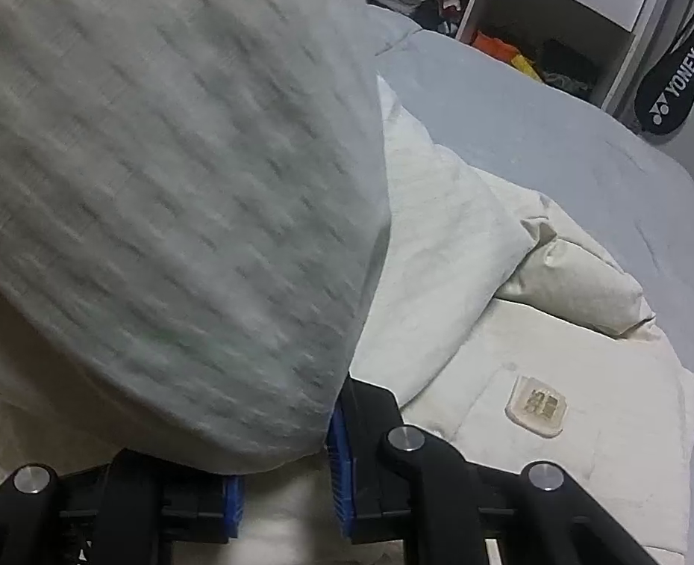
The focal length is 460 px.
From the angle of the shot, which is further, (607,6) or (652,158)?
(607,6)

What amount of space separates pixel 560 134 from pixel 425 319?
56.2 centimetres

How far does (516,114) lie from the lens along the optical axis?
1.875 ft

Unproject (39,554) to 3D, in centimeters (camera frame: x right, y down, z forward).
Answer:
(-4.3, 4.2, 4.8)

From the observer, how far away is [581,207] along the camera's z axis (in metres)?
0.432

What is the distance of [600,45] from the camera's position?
1405mm

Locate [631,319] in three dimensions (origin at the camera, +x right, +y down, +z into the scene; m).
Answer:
(0.139, 0.021, 0.193)

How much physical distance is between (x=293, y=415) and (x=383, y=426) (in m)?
0.018

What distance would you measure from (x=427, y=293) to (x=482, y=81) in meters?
0.612

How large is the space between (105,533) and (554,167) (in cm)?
53.9

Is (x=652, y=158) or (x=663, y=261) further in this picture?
(x=652, y=158)

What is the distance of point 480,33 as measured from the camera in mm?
1444

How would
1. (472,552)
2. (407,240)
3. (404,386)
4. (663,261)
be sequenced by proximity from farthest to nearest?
1. (663,261)
2. (407,240)
3. (404,386)
4. (472,552)

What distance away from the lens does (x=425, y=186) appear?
152 mm

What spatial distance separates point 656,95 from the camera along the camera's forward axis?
136.0 centimetres

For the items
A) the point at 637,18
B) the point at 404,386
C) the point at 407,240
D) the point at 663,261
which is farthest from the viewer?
the point at 637,18

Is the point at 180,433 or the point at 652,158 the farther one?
the point at 652,158

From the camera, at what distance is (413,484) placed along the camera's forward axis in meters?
0.072

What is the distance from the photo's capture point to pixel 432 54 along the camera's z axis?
0.667m

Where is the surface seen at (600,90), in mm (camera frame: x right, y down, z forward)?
(878, -612, 1286)

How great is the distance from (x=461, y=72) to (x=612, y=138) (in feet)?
0.906

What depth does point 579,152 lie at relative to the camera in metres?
0.546
